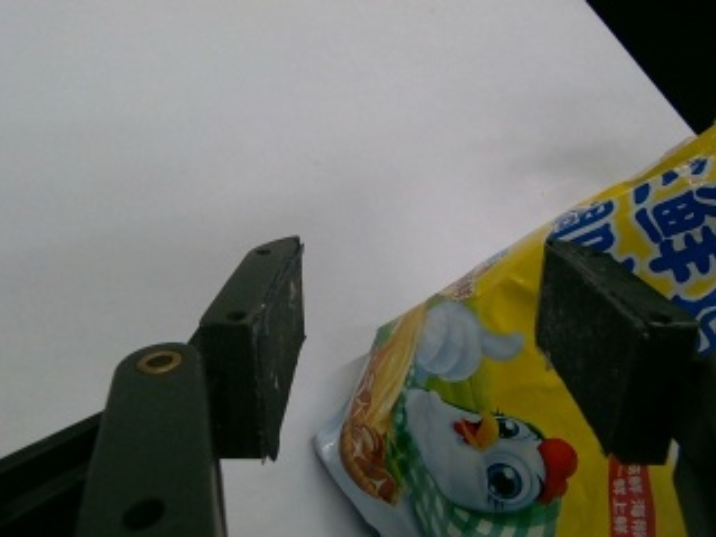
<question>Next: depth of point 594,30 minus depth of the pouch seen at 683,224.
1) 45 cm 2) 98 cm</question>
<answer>1</answer>
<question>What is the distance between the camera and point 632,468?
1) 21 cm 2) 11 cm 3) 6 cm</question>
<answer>2</answer>
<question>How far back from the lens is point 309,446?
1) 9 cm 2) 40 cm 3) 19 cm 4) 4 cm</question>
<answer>3</answer>
